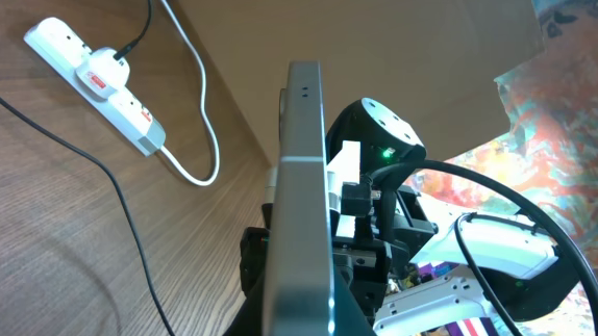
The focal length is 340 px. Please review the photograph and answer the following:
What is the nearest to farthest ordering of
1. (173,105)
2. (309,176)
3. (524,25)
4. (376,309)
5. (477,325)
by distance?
1. (309,176)
2. (376,309)
3. (173,105)
4. (524,25)
5. (477,325)

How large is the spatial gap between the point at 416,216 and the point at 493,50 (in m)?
0.721

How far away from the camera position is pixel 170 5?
81.7cm

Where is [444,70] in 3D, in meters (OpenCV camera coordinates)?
(0.376, -0.253, 0.866)

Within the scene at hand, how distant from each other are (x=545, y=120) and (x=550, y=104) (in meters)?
0.105

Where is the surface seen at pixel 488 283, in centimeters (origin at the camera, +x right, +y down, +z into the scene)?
(23.7, 14.5, 42.1)

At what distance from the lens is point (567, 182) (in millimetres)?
2329

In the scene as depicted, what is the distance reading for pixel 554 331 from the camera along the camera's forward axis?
2479 mm

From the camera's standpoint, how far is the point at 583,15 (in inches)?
80.80

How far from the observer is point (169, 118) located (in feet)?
1.968

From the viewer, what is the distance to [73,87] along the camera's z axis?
16.57 inches

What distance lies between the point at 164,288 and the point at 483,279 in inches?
15.18

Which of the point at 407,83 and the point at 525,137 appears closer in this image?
the point at 407,83

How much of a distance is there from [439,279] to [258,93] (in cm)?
66.3

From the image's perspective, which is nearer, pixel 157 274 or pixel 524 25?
pixel 157 274

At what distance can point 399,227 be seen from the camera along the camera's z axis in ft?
0.986

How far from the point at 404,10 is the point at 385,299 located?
2.239ft

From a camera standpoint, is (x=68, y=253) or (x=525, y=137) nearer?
(x=68, y=253)

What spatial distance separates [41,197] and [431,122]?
34.05 inches

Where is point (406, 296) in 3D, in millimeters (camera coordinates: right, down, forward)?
(153, 183, 478)

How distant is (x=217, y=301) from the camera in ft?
1.660

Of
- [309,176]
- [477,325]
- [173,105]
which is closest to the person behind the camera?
[309,176]

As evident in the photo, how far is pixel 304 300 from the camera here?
0.204 ft
